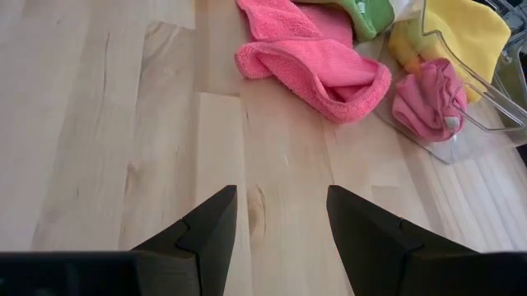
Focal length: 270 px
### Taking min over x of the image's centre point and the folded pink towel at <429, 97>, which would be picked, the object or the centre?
the centre

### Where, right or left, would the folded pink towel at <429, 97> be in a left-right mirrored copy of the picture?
left

